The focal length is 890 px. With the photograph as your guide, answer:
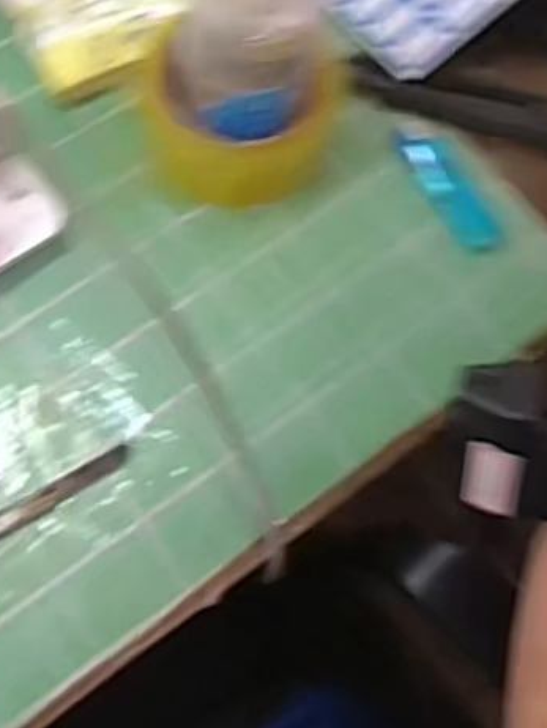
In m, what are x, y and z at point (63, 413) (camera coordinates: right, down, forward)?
(-0.102, 0.024, 0.424)

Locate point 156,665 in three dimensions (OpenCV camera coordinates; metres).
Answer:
(-0.067, 0.168, 0.510)

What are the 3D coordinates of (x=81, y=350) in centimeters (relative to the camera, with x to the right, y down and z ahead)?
(-9.5, -0.7, 43.0)

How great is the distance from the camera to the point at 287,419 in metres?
0.433

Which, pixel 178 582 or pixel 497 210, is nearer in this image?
pixel 178 582

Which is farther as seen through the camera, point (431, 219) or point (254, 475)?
point (431, 219)

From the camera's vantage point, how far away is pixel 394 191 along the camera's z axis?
0.476m

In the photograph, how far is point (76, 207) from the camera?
0.440 metres

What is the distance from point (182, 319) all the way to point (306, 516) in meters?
0.110

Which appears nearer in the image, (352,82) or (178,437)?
(178,437)

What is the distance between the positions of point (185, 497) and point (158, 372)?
60 mm

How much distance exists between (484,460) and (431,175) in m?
0.184

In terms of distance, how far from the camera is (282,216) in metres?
0.467

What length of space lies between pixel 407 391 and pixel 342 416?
0.034m

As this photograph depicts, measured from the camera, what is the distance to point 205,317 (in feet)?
1.437

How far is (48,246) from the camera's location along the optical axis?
43.7 cm

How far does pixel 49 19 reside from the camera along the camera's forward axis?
1.561 ft

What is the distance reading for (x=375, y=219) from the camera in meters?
0.472

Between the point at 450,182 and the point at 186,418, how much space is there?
0.188 meters

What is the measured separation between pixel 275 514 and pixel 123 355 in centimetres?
10.4

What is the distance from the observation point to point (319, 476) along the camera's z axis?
429 mm
